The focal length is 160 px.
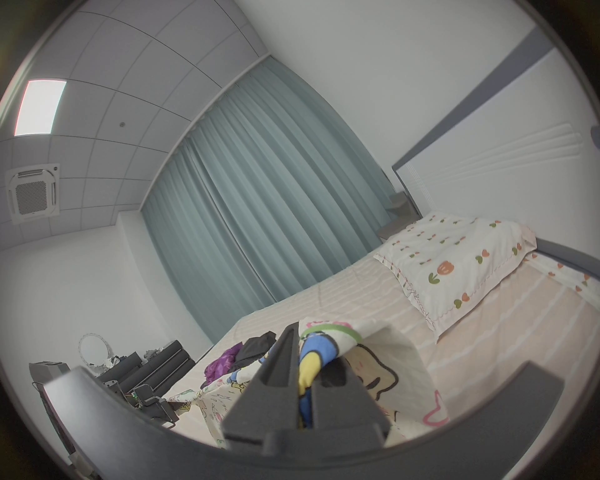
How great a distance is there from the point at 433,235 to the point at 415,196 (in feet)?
1.603

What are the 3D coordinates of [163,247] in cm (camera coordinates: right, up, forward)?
(-227.6, -12.6, 220.8)

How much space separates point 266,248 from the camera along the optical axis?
1.681 m

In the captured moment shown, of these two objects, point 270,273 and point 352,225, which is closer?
point 352,225

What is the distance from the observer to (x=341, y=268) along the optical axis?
1.527 m

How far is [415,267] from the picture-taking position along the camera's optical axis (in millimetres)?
457

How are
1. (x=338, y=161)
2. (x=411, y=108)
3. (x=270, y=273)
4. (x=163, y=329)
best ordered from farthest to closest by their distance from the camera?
1. (x=163, y=329)
2. (x=270, y=273)
3. (x=338, y=161)
4. (x=411, y=108)

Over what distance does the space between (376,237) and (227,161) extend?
178.9 centimetres

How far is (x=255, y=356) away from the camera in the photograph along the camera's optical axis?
0.573 meters

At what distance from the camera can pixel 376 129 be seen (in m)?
0.865

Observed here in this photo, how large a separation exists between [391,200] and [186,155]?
8.377 ft

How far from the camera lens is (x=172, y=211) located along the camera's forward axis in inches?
78.80

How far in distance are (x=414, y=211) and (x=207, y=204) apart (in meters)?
2.136

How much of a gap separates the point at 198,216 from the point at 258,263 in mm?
1021

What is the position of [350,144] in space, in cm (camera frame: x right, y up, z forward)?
(46.8, 87.9, 131.9)

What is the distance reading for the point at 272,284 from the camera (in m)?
1.737

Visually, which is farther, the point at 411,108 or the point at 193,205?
the point at 193,205

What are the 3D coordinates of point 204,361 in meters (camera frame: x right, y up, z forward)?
(-0.736, -0.933, 0.955)

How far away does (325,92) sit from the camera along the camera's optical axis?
1.120 meters

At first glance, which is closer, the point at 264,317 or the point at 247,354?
the point at 247,354

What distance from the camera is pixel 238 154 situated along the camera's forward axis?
1585mm

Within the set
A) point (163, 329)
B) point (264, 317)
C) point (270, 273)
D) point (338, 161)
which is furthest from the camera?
point (163, 329)

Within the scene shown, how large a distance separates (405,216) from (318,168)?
34.39 inches
